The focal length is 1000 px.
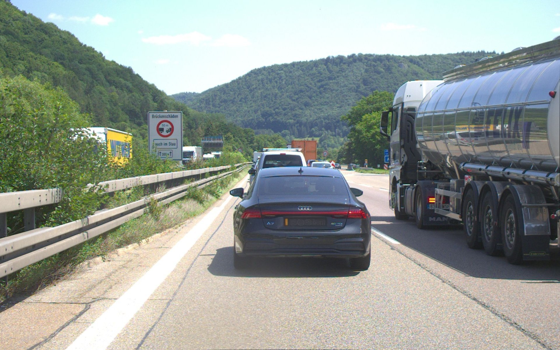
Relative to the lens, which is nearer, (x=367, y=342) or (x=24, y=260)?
(x=367, y=342)

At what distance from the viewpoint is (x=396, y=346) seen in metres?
8.33

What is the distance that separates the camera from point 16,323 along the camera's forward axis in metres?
9.31

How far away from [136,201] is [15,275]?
27.7 feet

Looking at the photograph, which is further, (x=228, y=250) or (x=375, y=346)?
(x=228, y=250)

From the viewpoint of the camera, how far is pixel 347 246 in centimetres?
1243

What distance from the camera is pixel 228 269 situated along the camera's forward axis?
1421cm

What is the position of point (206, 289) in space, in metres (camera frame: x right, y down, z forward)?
(-0.86, 1.39, 11.87)

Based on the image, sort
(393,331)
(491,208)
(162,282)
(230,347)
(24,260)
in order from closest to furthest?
(230,347) < (393,331) < (24,260) < (162,282) < (491,208)

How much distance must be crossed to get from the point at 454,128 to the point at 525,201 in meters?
5.60

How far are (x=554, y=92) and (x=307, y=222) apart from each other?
3945mm

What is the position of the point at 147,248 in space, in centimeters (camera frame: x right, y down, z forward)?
(-225, 132, 1719)

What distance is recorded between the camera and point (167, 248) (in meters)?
17.3

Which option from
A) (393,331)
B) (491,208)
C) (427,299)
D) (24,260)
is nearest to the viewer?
(393,331)

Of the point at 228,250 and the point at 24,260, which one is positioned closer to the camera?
the point at 24,260

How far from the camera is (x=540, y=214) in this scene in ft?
44.7

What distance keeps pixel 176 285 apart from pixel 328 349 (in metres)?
4.47

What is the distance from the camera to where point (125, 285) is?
12112 millimetres

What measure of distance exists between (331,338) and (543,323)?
2.24 meters

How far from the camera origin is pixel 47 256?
10.5 m

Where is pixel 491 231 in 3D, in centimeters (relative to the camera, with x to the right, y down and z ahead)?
(349, 97, 1639)

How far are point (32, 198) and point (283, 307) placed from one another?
9.69ft

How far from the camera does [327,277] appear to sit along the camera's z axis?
42.9ft
